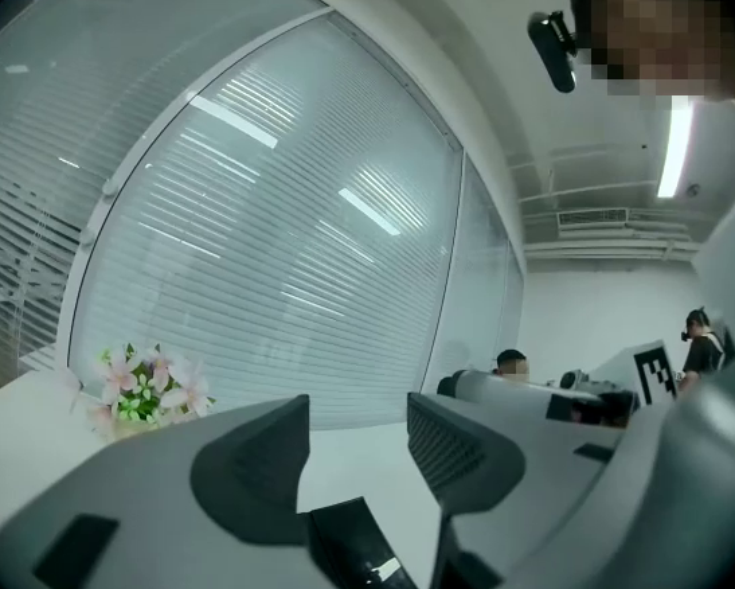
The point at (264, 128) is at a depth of 373 mm.
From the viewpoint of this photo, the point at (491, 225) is 1366 mm away.
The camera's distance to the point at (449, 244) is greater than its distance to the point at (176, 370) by 749 mm.
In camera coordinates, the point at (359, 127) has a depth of 564 mm.
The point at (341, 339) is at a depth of 561 mm.
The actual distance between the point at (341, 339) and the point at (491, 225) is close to 1444 mm.
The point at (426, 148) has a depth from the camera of 822 mm.
